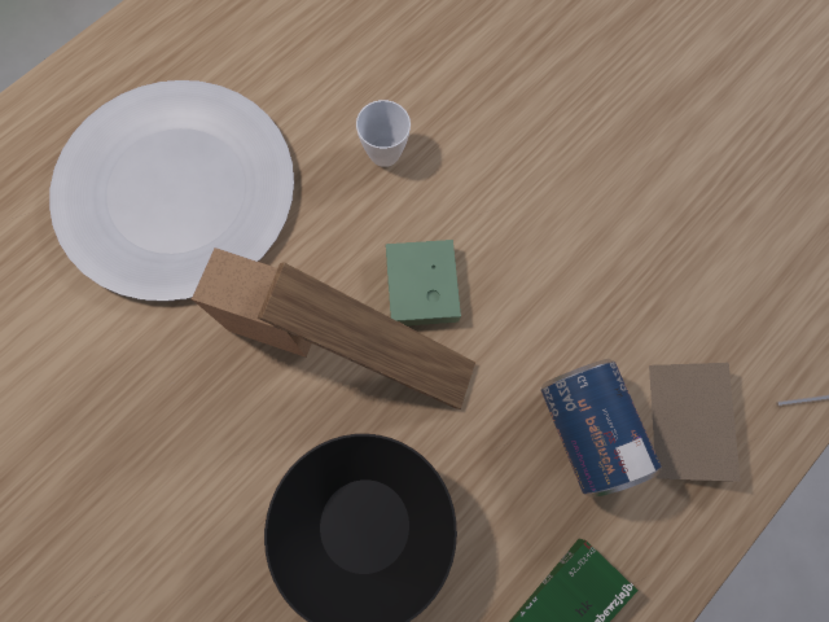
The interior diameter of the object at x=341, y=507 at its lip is 6 in.
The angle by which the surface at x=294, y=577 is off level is 59°.
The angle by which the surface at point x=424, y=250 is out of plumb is 90°.
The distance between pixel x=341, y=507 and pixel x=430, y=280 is 9 in.
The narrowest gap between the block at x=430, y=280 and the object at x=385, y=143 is 4 in.
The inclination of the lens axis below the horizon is 75°.
